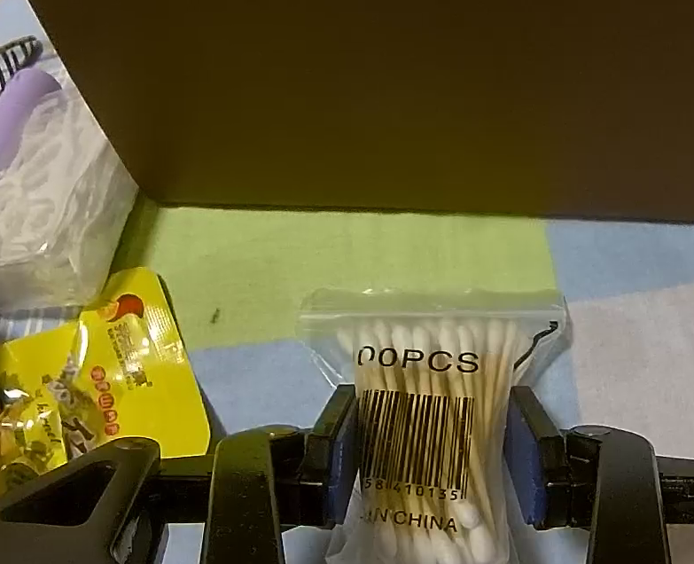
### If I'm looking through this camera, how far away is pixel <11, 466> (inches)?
around 6.6 inches

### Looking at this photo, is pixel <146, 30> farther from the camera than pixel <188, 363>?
no

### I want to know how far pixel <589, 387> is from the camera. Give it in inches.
around 6.7 inches

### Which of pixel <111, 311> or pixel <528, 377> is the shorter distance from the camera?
pixel <528, 377>

